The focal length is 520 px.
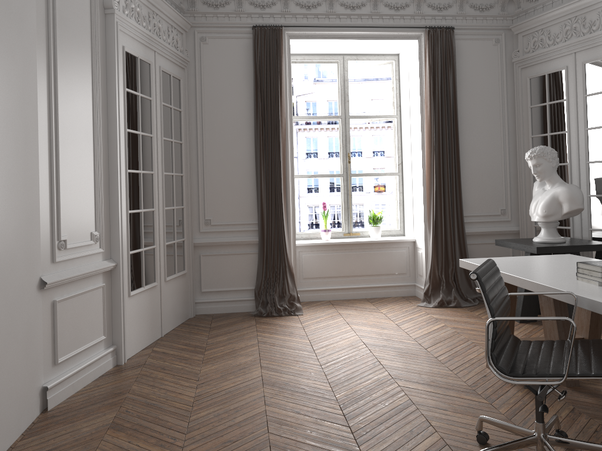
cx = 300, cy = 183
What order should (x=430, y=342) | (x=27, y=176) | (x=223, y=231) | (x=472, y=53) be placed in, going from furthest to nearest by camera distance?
(x=472, y=53), (x=223, y=231), (x=430, y=342), (x=27, y=176)

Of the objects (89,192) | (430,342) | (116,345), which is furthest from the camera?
(430,342)

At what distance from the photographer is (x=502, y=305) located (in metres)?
2.44

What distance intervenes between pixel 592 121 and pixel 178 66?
165 inches

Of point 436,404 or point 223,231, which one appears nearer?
point 436,404

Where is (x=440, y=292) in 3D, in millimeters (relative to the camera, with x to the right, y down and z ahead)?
(1534, 1202, 5733)

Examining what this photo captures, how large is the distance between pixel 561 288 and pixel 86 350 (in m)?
3.09

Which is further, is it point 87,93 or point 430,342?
point 430,342

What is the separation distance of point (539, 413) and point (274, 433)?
4.37 feet

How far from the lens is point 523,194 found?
593 cm

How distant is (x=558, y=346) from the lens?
2.44 meters

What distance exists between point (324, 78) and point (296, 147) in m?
1.36

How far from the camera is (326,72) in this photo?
9463 mm

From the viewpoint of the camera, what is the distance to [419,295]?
6.12 meters

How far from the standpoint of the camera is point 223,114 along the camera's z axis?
18.7 feet

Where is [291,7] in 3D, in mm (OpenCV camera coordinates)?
(-102, -1958, 5794)

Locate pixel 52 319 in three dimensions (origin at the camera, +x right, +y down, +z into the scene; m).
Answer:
(-1.58, 0.86, 3.30)

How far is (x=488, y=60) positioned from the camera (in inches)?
239

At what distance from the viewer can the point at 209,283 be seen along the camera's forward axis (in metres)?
5.65

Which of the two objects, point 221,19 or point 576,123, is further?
point 221,19

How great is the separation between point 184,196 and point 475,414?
348 cm

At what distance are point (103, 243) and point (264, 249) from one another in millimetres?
2037

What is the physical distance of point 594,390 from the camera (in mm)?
3240
